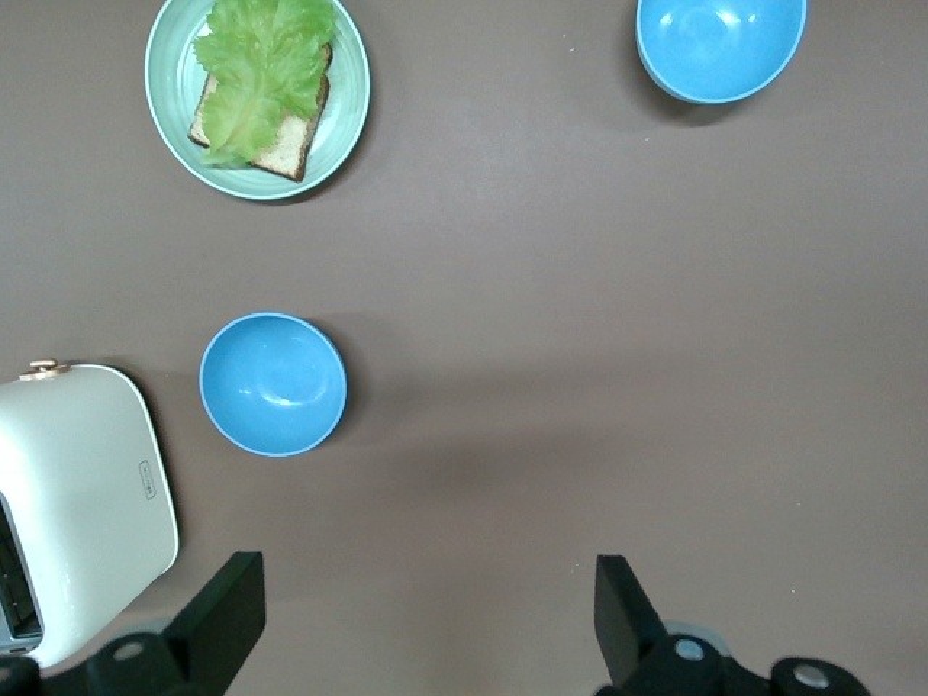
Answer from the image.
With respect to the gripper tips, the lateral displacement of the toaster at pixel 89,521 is 0.305 meters left.
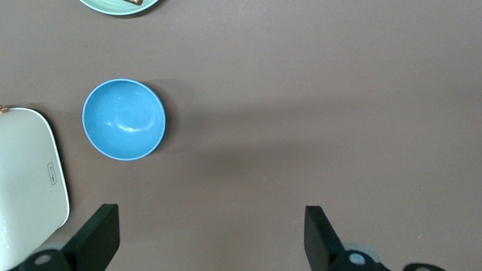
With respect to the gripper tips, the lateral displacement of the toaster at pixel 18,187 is 0.306 meters left.
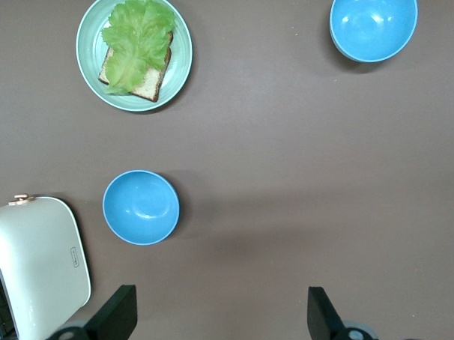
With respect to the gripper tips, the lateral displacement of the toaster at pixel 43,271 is 0.306 meters left.
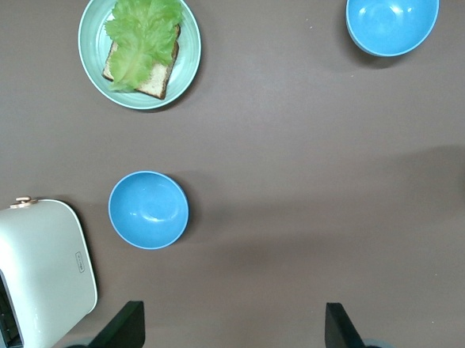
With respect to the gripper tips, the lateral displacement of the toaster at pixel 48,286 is 0.306 meters left.
